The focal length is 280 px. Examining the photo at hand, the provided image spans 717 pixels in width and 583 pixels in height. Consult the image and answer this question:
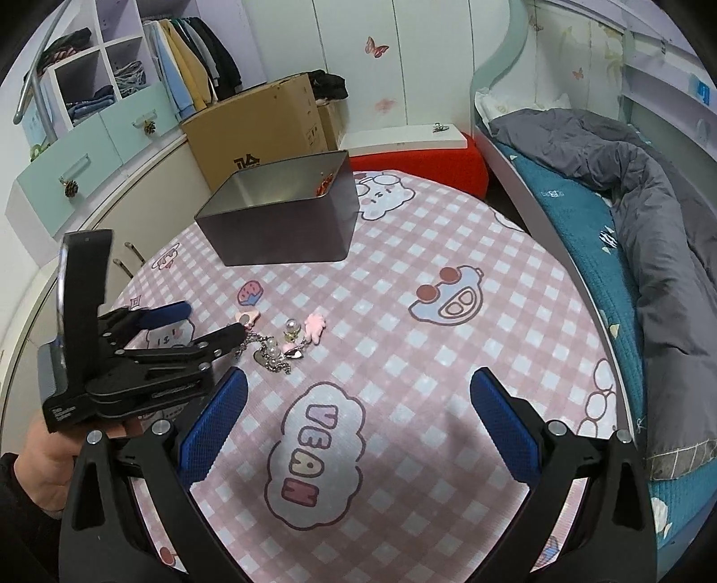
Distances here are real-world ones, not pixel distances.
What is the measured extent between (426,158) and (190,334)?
4.140 feet

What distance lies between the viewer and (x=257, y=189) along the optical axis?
11.90 inches

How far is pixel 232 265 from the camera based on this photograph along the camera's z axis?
0.278m

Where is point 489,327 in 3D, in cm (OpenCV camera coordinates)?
(9.4, 2.5, 18.1)

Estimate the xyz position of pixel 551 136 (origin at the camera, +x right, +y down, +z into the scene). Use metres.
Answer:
(0.821, -0.659, 0.817)

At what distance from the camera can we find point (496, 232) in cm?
23.9

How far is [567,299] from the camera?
179 millimetres

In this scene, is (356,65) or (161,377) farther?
(356,65)

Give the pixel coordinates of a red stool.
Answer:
(426, 157)

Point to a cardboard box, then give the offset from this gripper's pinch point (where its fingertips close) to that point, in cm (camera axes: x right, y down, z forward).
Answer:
(260, 130), offset (-33.0, -58.6, 65.7)

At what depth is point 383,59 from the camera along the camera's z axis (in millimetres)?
1066

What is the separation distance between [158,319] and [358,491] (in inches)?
8.51

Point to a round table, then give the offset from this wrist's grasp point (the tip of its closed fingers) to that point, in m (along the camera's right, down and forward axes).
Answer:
[448, 251], offset (0.079, -0.072, 0.104)

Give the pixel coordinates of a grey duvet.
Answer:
[628, 189]

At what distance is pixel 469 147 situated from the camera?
1149mm

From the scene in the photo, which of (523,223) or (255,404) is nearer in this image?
(255,404)

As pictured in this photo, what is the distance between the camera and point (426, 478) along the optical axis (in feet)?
0.416

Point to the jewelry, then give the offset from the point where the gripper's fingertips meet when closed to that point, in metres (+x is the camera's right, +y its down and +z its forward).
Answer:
(274, 347), offset (-0.063, 0.004, 0.069)

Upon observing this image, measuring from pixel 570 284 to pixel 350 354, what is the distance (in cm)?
19.4

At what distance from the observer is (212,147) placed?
0.827 m

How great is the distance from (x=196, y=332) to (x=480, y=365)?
0.240 metres

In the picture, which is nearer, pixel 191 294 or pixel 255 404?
pixel 255 404
